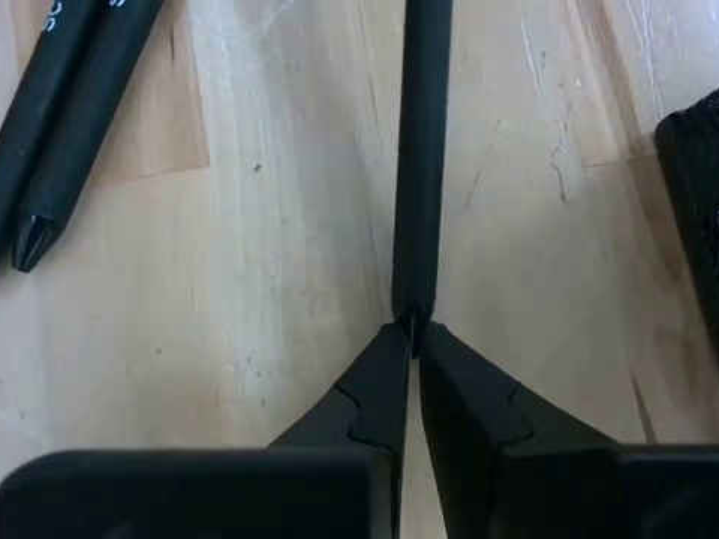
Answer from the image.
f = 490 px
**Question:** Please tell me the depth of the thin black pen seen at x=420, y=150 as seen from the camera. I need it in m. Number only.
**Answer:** 0.106

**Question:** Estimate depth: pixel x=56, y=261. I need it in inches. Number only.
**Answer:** 4.5

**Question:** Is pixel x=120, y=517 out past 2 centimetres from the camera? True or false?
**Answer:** True

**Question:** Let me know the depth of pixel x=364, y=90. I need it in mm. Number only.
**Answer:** 118

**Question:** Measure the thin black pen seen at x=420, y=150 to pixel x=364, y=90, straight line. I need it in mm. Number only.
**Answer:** 24

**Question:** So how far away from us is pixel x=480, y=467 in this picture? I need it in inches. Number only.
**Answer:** 2.5

